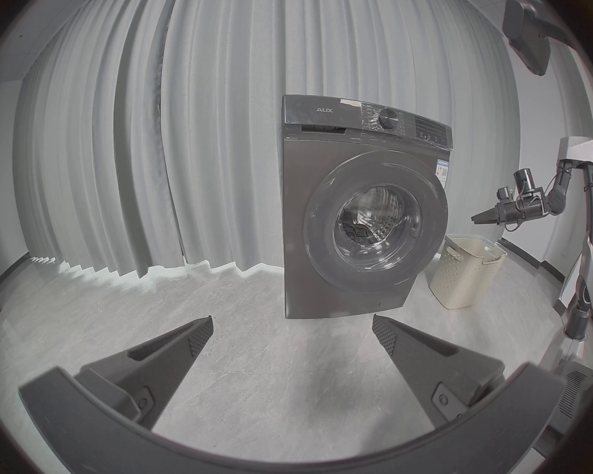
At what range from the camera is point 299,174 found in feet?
1.526

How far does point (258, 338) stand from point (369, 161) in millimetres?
772

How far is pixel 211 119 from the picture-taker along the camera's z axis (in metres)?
0.762

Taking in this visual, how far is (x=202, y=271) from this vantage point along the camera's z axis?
3.405 ft

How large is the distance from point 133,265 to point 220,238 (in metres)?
0.667

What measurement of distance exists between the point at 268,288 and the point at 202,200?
0.646 m

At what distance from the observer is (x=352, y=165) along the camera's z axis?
0.462 metres

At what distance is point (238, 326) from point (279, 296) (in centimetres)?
26.8

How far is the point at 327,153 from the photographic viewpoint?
0.443 meters

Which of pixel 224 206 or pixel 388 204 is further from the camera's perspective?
pixel 224 206

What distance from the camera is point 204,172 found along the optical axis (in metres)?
0.865

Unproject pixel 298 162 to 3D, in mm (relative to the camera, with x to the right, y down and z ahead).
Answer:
(7, -207, 449)

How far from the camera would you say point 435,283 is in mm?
841

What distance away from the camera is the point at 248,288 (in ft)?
3.040

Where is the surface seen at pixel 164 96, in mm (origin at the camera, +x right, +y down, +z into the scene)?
(-718, -779, 608)

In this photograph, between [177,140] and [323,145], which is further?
[177,140]

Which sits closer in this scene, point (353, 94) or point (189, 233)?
point (353, 94)

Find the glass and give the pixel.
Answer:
(349,230)
